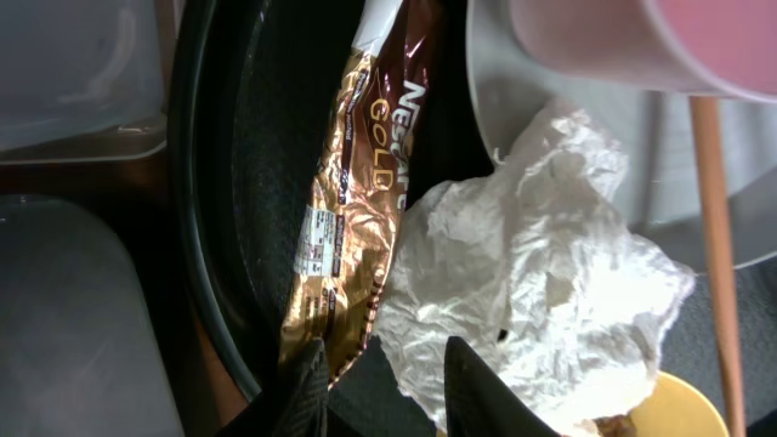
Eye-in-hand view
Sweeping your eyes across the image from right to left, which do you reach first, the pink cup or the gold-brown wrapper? The pink cup
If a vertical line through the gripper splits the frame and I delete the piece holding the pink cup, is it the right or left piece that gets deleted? Right
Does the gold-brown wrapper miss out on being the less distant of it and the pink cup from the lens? Yes
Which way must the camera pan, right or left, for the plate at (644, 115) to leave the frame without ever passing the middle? Left
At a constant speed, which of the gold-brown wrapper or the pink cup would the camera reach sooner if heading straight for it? The pink cup
